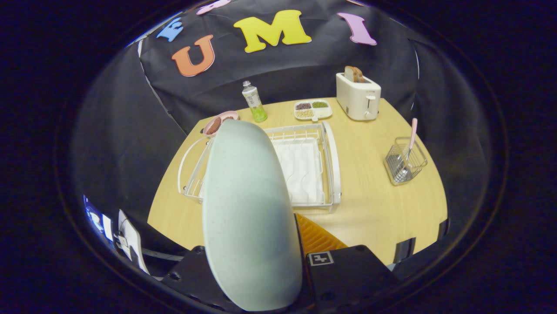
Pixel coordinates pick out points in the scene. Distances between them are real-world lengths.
Say how far the spot at pixel (390, 160) is from the spot at pixel (181, 133).
1318 millimeters

What's the spatial distance between the spot at pixel (178, 198) and the spot at pixel (186, 172)?
133 millimeters

Is it the spot at pixel (178, 198) or the spot at pixel (205, 132) that's farther from the camera?
the spot at pixel (205, 132)

Looking at this photo, what's the depth of the spot at pixel (186, 172)?
478 millimeters

In this picture, how far from the camera is the spot at pixel (327, 180)?
349 millimeters

Report the point-to-point distance between the spot at pixel (371, 132) and the spot at pixel (205, 132).
746 millimeters

